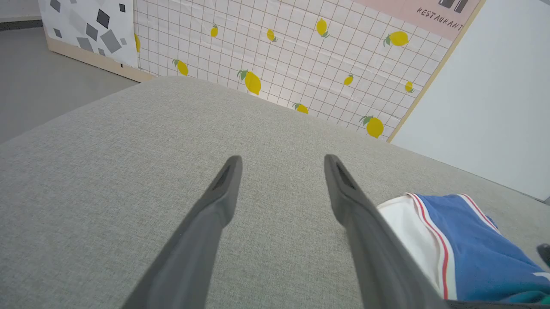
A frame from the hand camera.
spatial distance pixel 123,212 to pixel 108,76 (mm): 1166
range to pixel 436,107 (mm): 995
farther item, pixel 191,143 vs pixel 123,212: pixel 191,143
